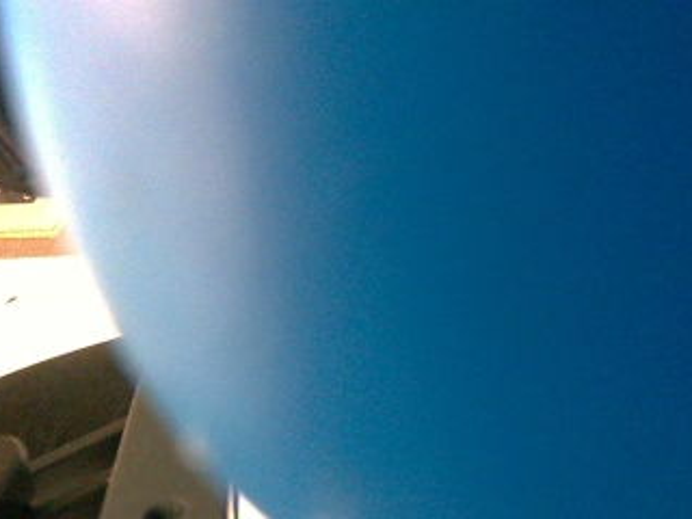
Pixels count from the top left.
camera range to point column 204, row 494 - 7 cm.
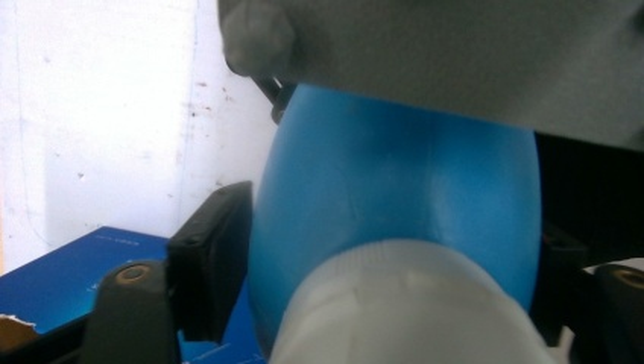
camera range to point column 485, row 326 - 5 cm.
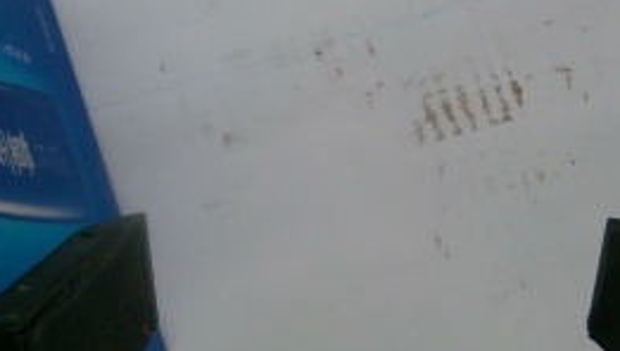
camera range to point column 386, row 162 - 32 cm.
